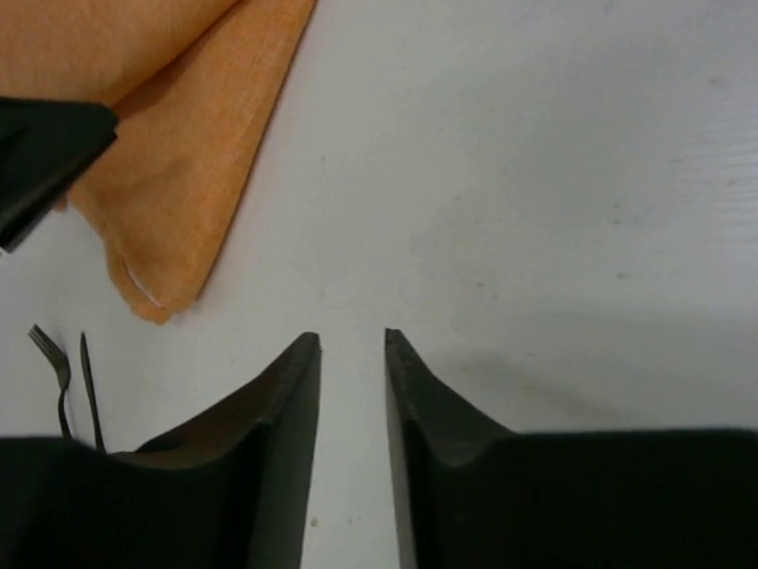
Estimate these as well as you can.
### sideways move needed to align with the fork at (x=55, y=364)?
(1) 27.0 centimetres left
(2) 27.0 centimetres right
(1)

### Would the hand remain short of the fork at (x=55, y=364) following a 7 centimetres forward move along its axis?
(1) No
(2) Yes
(2)

